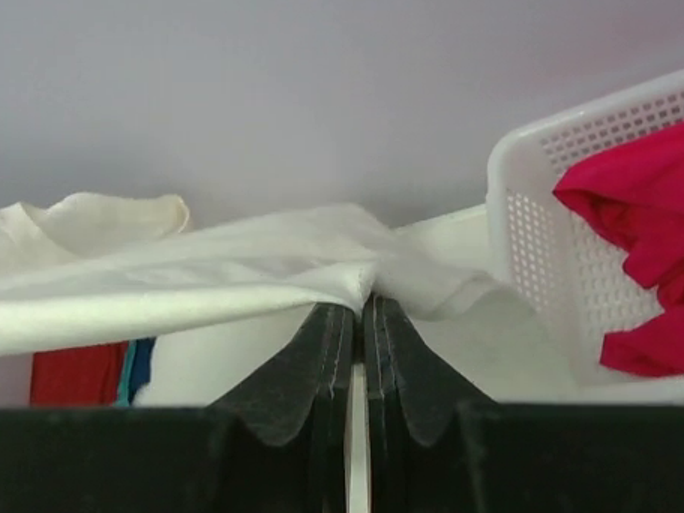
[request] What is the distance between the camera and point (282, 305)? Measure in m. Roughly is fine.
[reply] roughly 0.15 metres
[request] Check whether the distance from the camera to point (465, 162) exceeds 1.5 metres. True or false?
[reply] false
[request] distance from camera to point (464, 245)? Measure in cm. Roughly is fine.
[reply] roughly 67 centimetres
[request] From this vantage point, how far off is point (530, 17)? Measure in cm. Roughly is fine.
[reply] roughly 44 centimetres
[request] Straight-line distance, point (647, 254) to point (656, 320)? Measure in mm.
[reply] roughly 57 millimetres
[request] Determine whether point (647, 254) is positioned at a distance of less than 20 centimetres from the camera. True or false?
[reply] false
